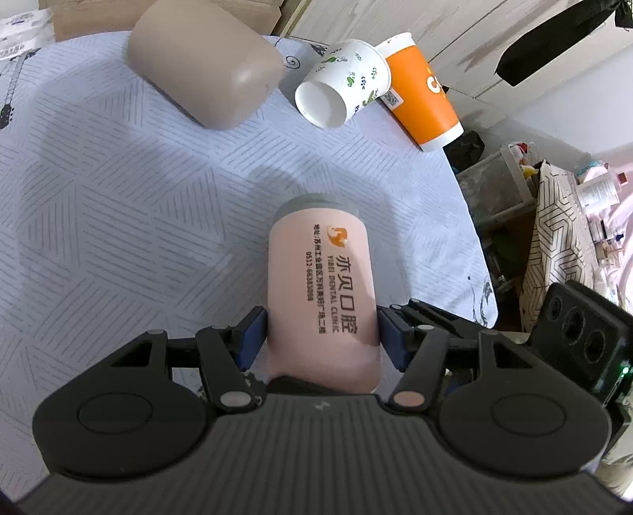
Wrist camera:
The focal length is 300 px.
Prompt: Identify whichever of the white leaf-print paper cup @ [340, 83] and the table @ [119, 198] lies farther from the camera.
Options: the white leaf-print paper cup | the table
Response: the white leaf-print paper cup

Prompt: What's the depth to the tan cup @ [206, 63]?
Options: 14.9 cm | 9.5 cm
Response: 14.9 cm

Prompt: Would the pink cup @ [321, 285] be more than 20 cm from the camera in this shot?
Options: No | Yes
Response: No

Prompt: Which is nearest the camera out of the orange paper cup @ [419, 87] and the spot at pixel [319, 301]?
Options: the spot at pixel [319, 301] | the orange paper cup @ [419, 87]
Response: the spot at pixel [319, 301]

Prompt: Report the depth value at the spot at pixel [103, 99].
Options: 94.2 cm | 29.0 cm | 52.3 cm | 16.1 cm
Response: 16.1 cm

Prompt: Depth to the spot at pixel [247, 171], please.
Options: 13.3 cm | 33.7 cm | 8.4 cm | 21.2 cm
Response: 21.2 cm

Prompt: Which has more distance from the camera: the spot at pixel [210, 361] or the spot at pixel [291, 40]?
Options: the spot at pixel [210, 361] | the spot at pixel [291, 40]
Response: the spot at pixel [291, 40]

